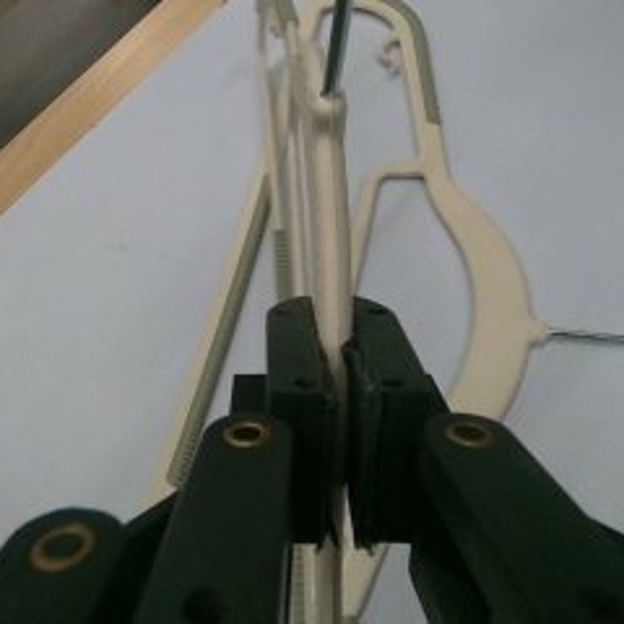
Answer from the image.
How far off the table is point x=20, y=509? 0.000 m
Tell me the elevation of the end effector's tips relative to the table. 0.092 m
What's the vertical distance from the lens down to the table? 0.191 m
